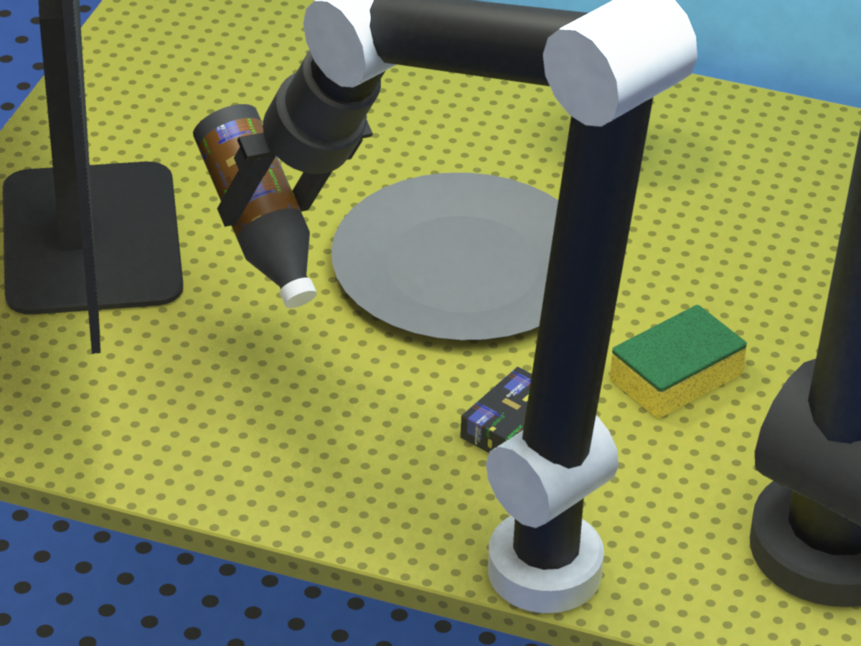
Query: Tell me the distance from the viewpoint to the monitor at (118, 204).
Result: 8.5 feet
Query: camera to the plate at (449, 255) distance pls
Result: 8.4 feet
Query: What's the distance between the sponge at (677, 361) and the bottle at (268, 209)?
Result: 1.3 feet
